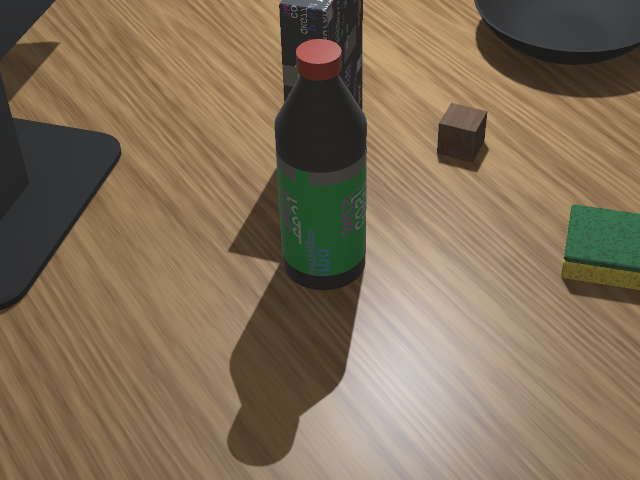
1. is the camera less than 40 centimeters away from the cube seen at [461, 132]
(yes/no)
No.
2. Of the bottle seen at [321, 173] and point [629, 6], which is a longer way from the camera?
Point [629, 6].
3. how about point [298, 192], is it farther than 33 centimeters from the camera
(yes/no)
Yes.
4. depth of point [265, 429]
In centimetres, please.
71.9 centimeters.
5. How distant is point [629, 6] from point [298, 192] (centimetres)?
49.3 centimeters.
6. Please report the distance between the lens and point [34, 420]. In centimetres, please.
72.9 centimeters.
